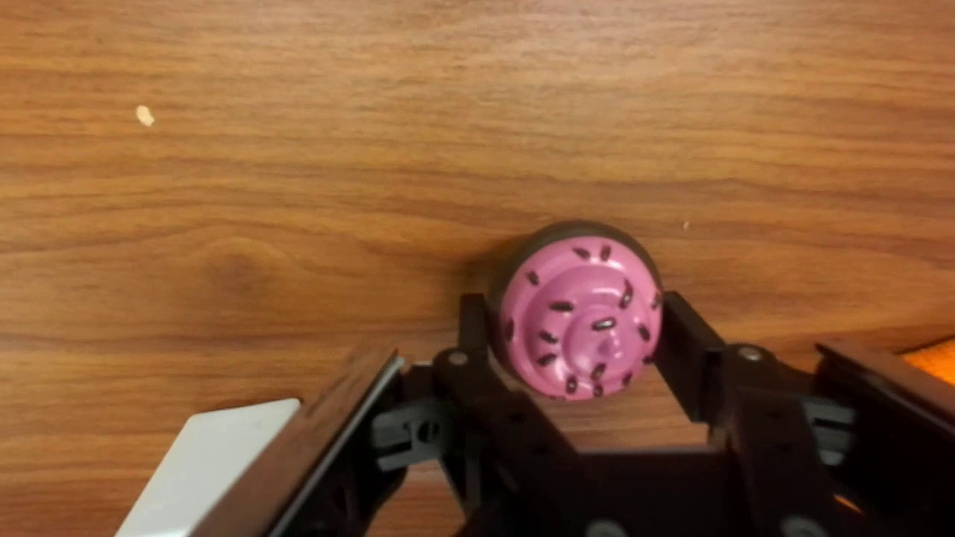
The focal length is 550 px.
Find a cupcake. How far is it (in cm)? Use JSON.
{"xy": [589, 313], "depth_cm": 14.3}
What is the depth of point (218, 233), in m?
0.167
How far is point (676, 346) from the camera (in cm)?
15.0
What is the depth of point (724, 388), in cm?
11.6
